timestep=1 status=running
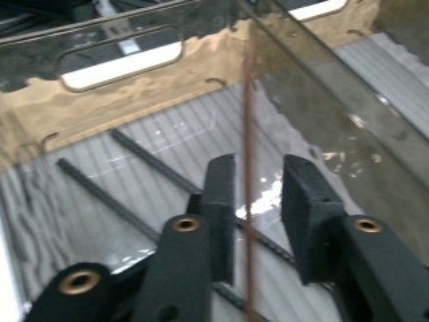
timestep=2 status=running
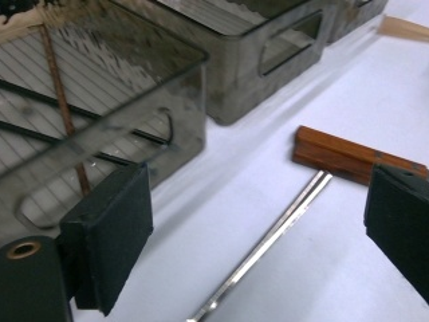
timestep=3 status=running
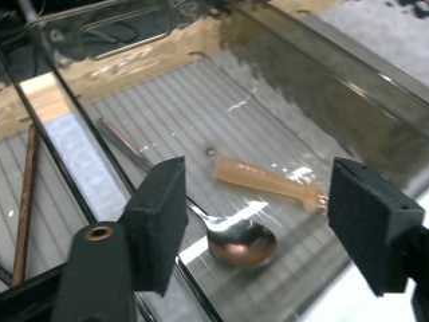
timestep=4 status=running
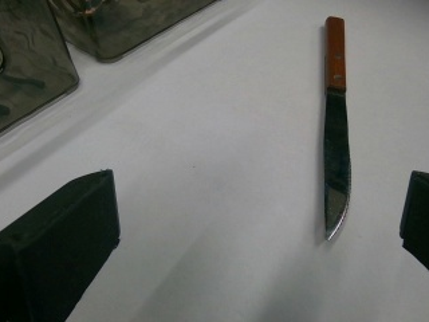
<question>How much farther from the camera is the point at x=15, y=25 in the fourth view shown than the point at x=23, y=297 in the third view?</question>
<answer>0.082 m</answer>
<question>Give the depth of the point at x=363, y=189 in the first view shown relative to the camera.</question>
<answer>approx. 0.154 m</answer>
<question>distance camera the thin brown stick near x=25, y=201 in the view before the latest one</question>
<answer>approx. 0.208 m</answer>
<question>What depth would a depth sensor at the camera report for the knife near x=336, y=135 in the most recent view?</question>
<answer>approx. 0.164 m</answer>
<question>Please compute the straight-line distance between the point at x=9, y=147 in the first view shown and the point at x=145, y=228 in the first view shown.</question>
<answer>approx. 0.082 m</answer>
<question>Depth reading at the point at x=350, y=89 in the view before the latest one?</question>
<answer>approx. 0.203 m</answer>
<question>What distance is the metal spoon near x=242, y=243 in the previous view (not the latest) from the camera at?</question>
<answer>approx. 0.183 m</answer>
